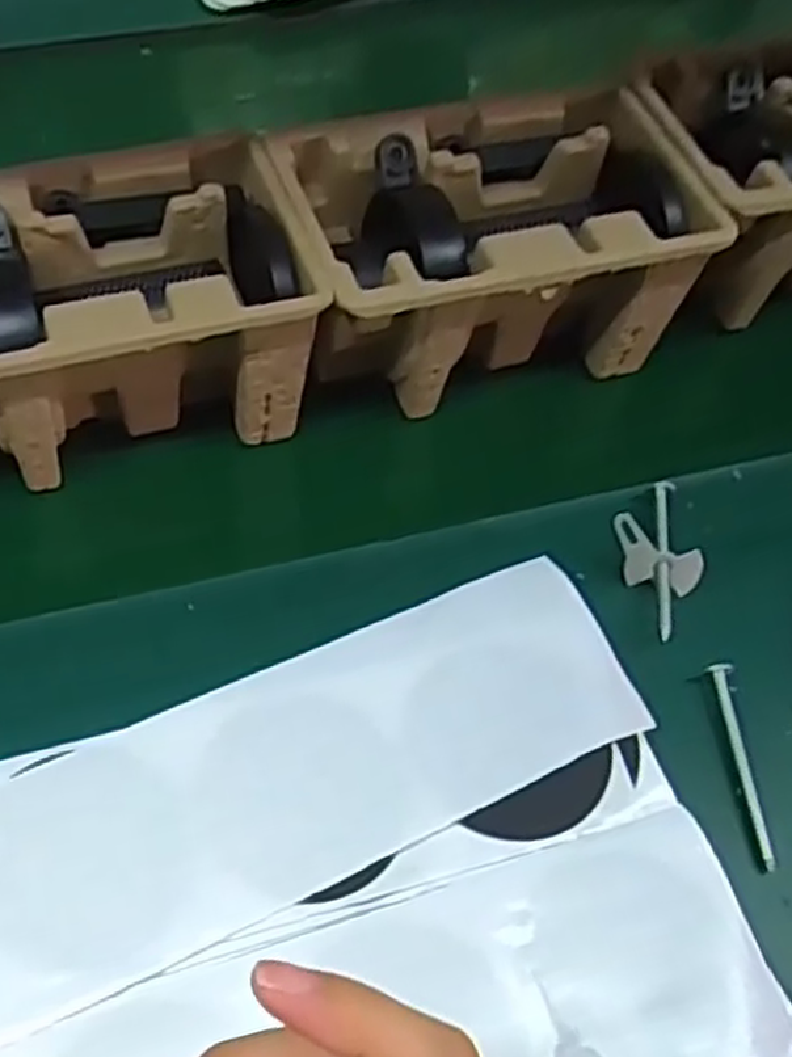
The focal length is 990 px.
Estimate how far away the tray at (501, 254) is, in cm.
58.0
